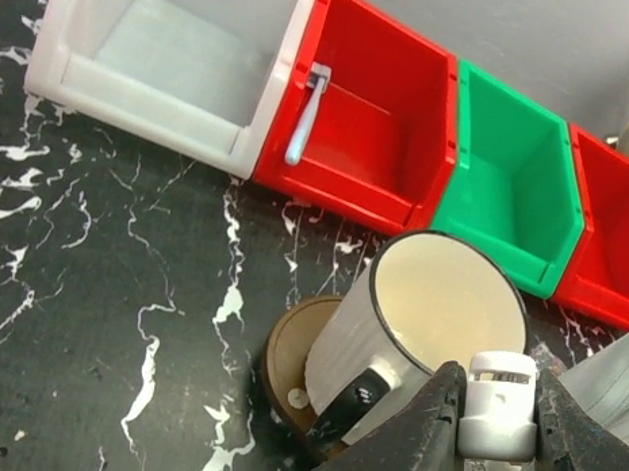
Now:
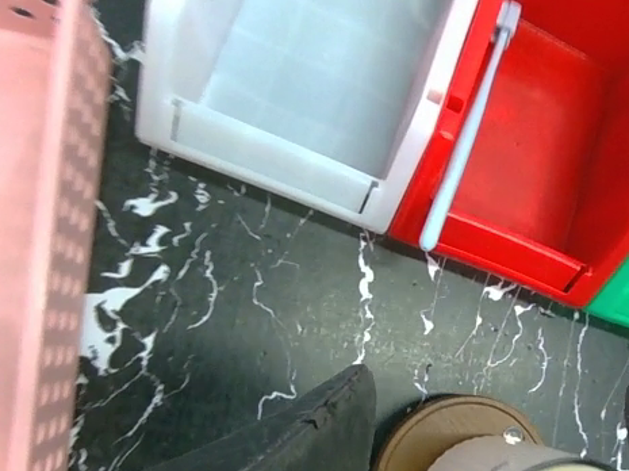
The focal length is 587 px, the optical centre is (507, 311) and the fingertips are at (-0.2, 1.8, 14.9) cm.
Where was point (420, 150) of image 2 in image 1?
[279, 95]
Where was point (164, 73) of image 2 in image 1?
[60, 30]
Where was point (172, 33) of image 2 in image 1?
[71, 3]
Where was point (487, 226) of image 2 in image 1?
[334, 169]
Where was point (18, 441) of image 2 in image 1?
out of view
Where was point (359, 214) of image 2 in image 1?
[228, 156]
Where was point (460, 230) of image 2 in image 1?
[312, 172]
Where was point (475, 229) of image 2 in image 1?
[325, 171]
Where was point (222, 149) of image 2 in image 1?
[107, 96]
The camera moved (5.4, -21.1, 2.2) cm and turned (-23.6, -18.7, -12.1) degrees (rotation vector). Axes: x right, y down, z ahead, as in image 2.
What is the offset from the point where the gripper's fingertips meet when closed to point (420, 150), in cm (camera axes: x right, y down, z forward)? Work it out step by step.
In image 1: (279, 95)
Lens distortion: small
Without the rotation = (279, 95) rotated by (23.6, 18.7, 12.1) degrees = (537, -259)
Disparity in y = -259 - 150 = -409 px
Pixels from centre = -259 - 311 = -570 px
Depth = (focal length * move down - pixels from centre * move ahead) / disparity = (587 * (-21.1) - (-570) * 2.2) / (-409) = (-12385.7 - (-1254)) / (-409) = -11131.7 / (-409) = 27.2 cm
Right of the camera = (x - centre x) * depth / focal length = (420 - 507) * 27.2 / 587 = -4.0 cm
Down from the camera = (y - centre y) * depth / focal length = (150 - 311) * 27.2 / 587 = -7.5 cm
Offset = (right, down, depth) - fingertips = (-4.0, -7.5, 27.2) - (-0.2, 1.8, 14.9) = (-3.8, -9.3, 12.3) cm
Between the fingers? no
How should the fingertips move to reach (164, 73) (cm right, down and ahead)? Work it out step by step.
In image 1: (60, 30)
Lens distortion: small
Without the rotation = (60, 30) rotated by (23.6, 18.7, 12.1) degrees = (311, -359)
Disparity in y = -359 - 73 = -432 px
Pixels from centre = -359 - 311 = -670 px
Depth = (focal length * move down - pixels from centre * move ahead) / disparity = (587 * (-21.1) - (-670) * 2.2) / (-432) = (-12385.7 - (-1474)) / (-432) = -10911.7 / (-432) = 25.3 cm
Right of the camera ≈ -15.1 cm
Down from the camera ≈ -10.4 cm
Offset = (right, down, depth) - fingertips = (-15.1, -10.4, 25.3) - (-0.2, 1.8, 14.9) = (-14.9, -12.2, 10.4) cm
Between the fingers? no
